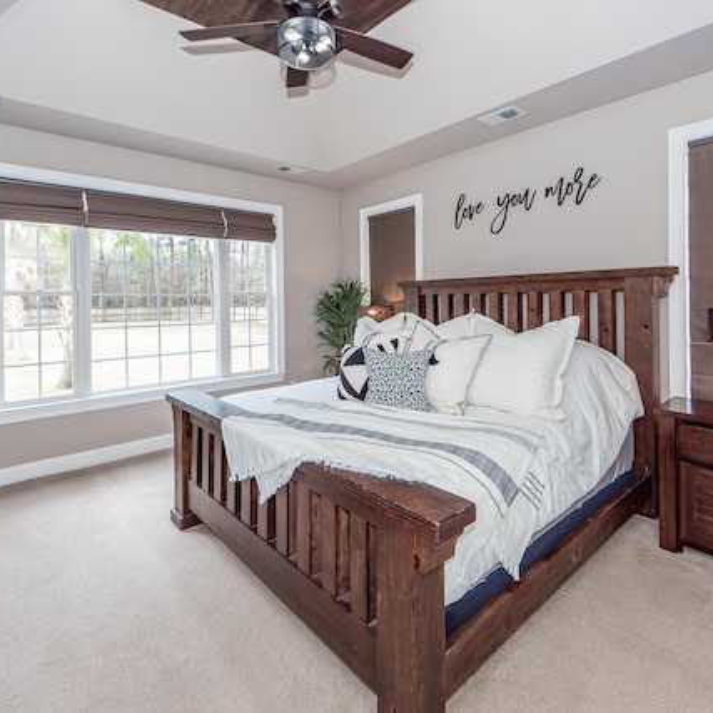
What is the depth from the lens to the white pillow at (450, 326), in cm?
312.1
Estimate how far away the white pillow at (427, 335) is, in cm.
286.9
